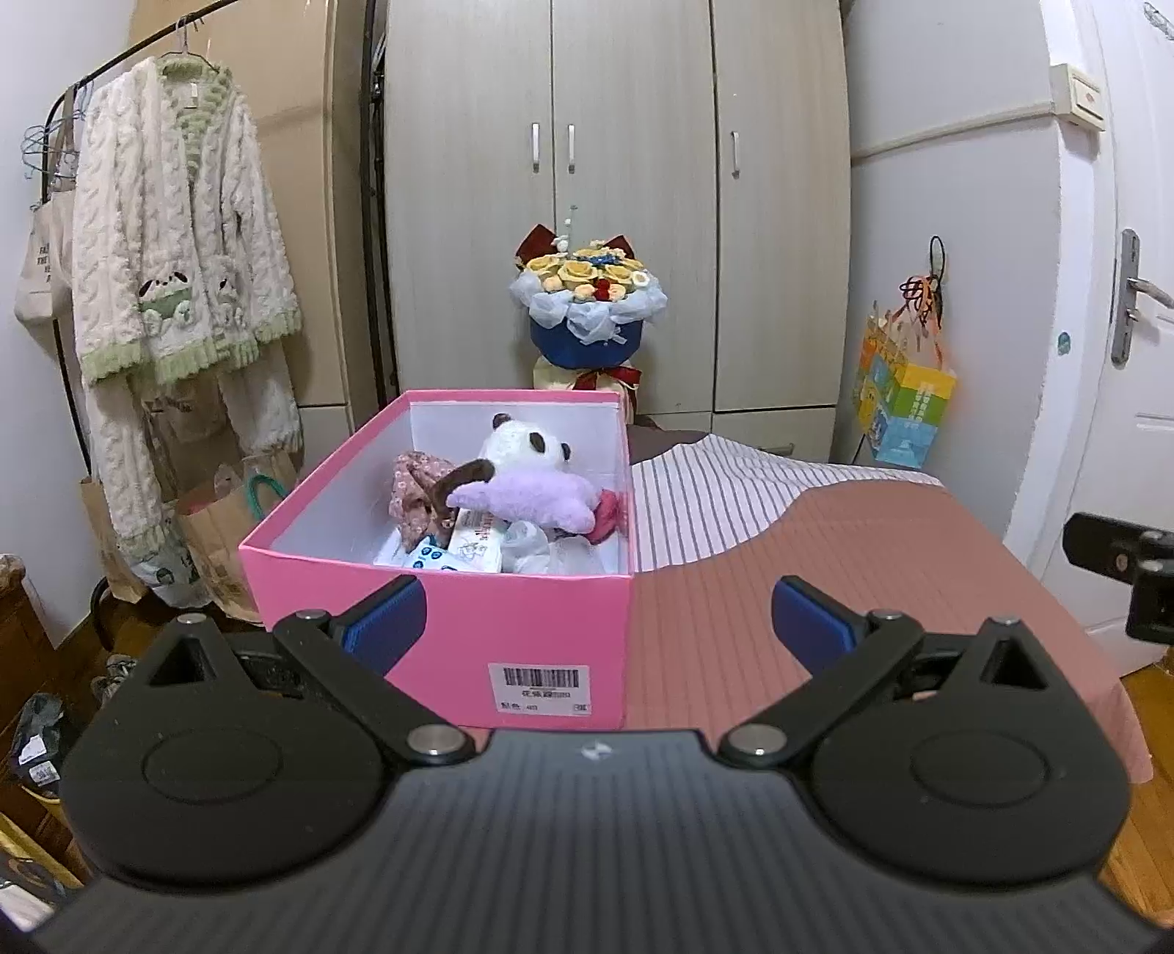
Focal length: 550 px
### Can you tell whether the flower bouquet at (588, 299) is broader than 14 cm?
yes

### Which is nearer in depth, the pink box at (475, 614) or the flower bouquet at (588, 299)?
the pink box

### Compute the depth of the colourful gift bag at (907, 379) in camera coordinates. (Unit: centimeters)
81.8 cm

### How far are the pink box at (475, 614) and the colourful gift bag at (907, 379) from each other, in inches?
33.4 in

